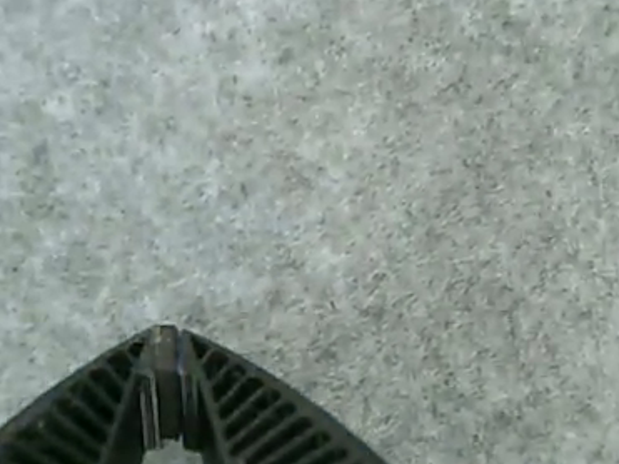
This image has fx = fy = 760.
> The surface at <466, 269> — depth? Tell me briefly.
Maybe 0.156 meters.
> The surface at <284, 261> — depth? Tell me briefly.
Maybe 0.142 meters.
> The surface at <206, 257> — depth? Tell me briefly.
Maybe 0.137 meters.
> The surface at <439, 361> — depth? Tell me briefly.
Maybe 0.156 meters.
> The surface at <60, 418> — depth? Tell me briefly.
Maybe 0.100 meters.
> The surface at <356, 241> — depth? Tell me briefly.
Maybe 0.147 meters.
> Report the depth value at the surface at <257, 122>. Answer in a sentence.
I'd estimate 0.138 meters.
> How far from the surface at <284, 261> is the surface at <206, 257>? Tell me briefly.
About 0.015 meters apart.
